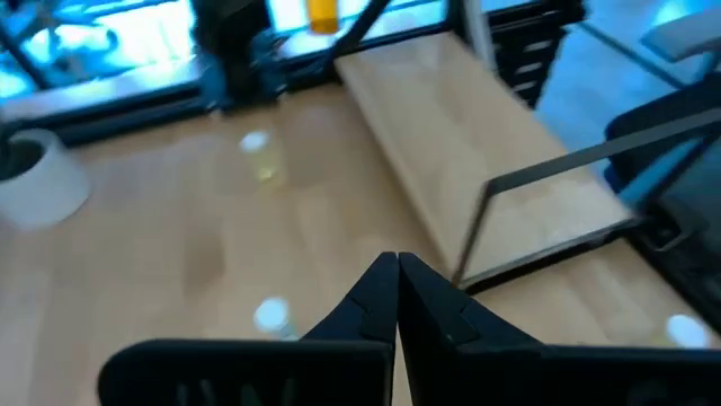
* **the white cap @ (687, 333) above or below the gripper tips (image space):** Below.
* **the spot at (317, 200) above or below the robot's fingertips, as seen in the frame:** Above.
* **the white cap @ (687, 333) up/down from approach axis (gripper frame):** Down by 5.1 inches.
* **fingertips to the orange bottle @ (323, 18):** Left by 2.2 inches, up by 4.5 inches and forward by 13.6 inches.
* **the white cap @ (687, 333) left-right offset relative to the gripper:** Right by 9.3 inches.
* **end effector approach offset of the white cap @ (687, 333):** 5.1 inches.
